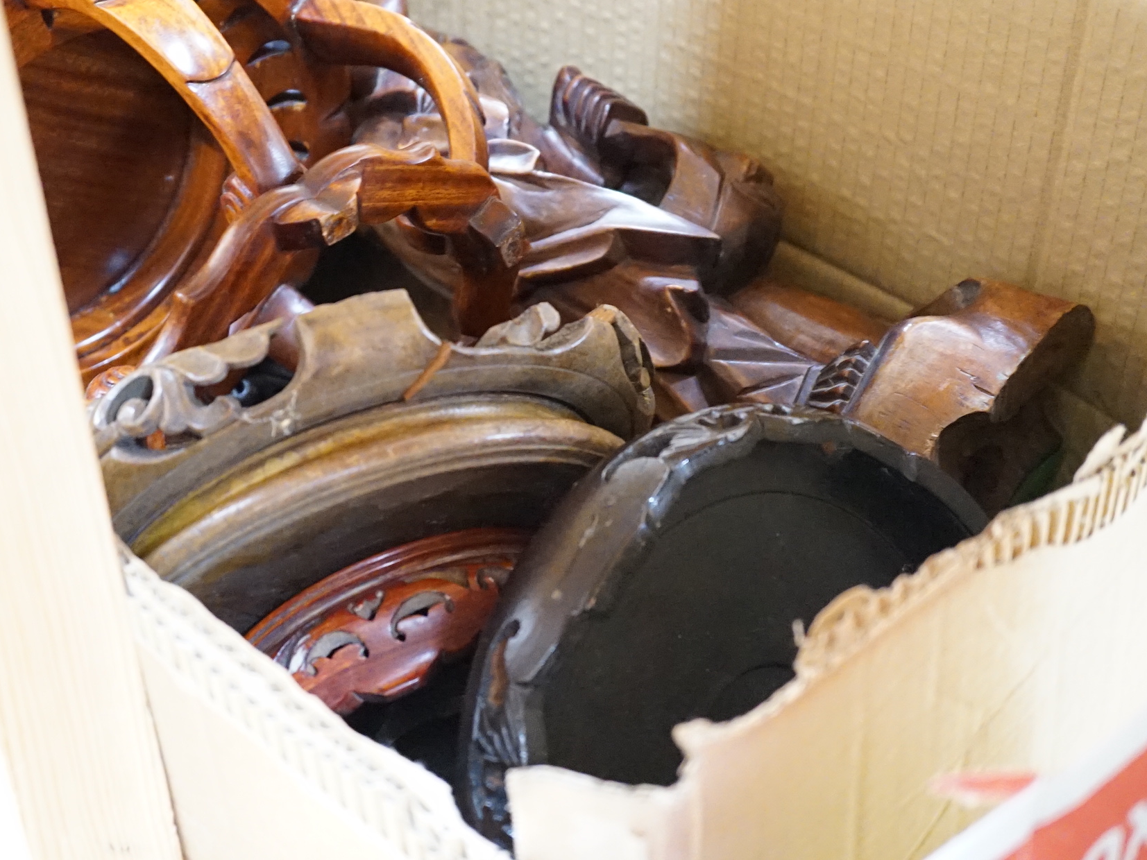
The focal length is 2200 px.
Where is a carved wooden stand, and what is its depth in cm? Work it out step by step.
Pixel: (225, 137)
Edge pixels: (5, 6), (511, 282)
Apparent size = sqrt((511 - 5)^2 + (282 - 6)^2) = 576 px
Actual size ≈ 23.3 cm
Distance = focal length * actual size / apparent size = 2200 * 23.3 / 576 = 89.0 cm
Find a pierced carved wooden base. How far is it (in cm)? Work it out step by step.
Pixel: (392, 616)
Edge pixels: (283, 666), (529, 535)
Apparent size = sqrt((529 - 283)^2 + (666 - 535)^2) = 279 px
Actual size ≈ 9.0 cm
Distance = focal length * actual size / apparent size = 2200 * 9.0 / 279 = 71.0 cm
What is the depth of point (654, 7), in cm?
102.0
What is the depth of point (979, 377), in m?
0.822
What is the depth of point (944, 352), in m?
0.832
